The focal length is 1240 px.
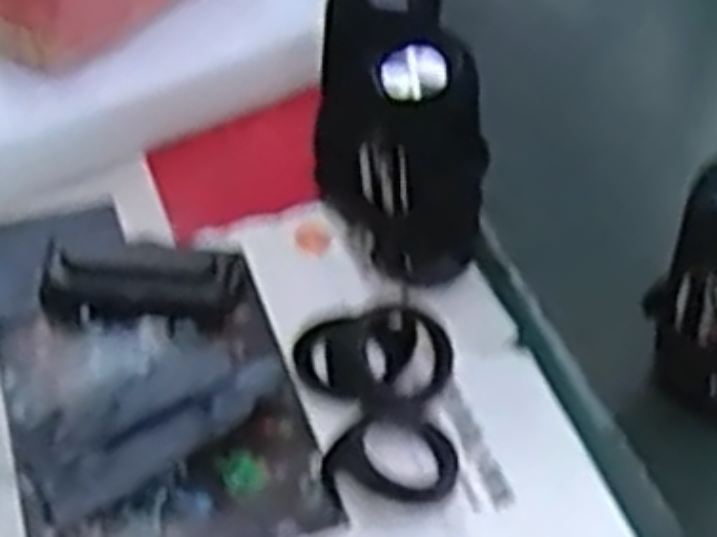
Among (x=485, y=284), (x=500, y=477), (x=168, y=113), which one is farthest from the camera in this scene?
(x=168, y=113)

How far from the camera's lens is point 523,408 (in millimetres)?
653

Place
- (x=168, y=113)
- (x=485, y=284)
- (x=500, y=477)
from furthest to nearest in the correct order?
1. (x=168, y=113)
2. (x=485, y=284)
3. (x=500, y=477)

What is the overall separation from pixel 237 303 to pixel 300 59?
20.0cm

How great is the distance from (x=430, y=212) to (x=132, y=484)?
211 mm

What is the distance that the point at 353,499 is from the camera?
1.988 ft

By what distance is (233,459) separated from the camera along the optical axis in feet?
2.046

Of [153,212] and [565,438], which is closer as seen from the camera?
[565,438]

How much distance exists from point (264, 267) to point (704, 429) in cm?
27.0

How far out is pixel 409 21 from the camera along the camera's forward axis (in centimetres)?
67.7

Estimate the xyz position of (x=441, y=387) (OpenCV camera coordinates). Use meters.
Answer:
(0.044, 0.063, 0.661)

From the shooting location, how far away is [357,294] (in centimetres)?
71.6

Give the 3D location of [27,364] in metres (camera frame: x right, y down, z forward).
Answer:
(-0.175, 0.051, 0.672)

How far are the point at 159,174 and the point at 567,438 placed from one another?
0.335 m

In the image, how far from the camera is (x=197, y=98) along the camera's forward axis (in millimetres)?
800

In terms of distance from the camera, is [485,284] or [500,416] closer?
[500,416]

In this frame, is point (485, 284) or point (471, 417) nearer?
point (471, 417)

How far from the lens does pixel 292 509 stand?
60.5cm

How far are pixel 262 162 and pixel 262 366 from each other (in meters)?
0.241

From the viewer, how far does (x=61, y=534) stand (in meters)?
0.585

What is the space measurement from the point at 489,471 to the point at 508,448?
18 millimetres

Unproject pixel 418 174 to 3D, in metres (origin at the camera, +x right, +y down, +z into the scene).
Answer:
(0.032, -0.051, 0.663)

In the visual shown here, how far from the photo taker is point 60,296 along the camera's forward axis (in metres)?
0.684
